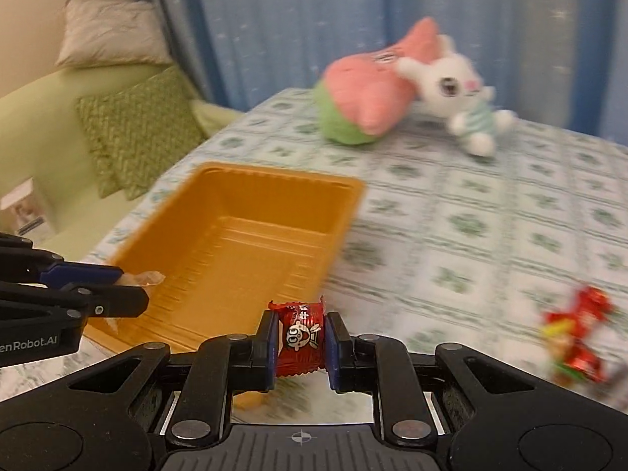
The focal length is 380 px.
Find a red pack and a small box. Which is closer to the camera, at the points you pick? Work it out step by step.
Red pack: pixel (300, 319), depth ≈ 12.9 cm
Small box: pixel (23, 208), depth ≈ 96.1 cm
Depths: 12.9 < 96.1
Closer: red pack
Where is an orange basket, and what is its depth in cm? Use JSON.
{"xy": [241, 238], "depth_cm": 44.9}
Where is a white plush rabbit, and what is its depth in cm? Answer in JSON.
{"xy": [454, 94], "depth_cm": 48.4}
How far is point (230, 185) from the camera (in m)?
0.46
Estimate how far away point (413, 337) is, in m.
0.32
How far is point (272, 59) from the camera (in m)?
1.14
